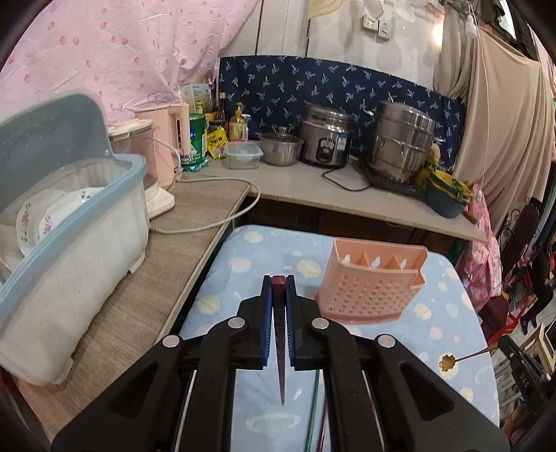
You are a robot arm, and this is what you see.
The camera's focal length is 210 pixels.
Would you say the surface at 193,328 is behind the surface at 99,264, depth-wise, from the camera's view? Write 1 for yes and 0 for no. 1
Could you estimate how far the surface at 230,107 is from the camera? Roughly 105.2 cm
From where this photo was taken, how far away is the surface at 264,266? Roughly 45.7 cm
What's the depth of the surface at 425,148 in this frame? Roughly 68.6 cm
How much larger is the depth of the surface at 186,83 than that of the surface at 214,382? Roughly 73.7 cm
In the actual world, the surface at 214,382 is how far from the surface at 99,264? Roughly 26.3 cm
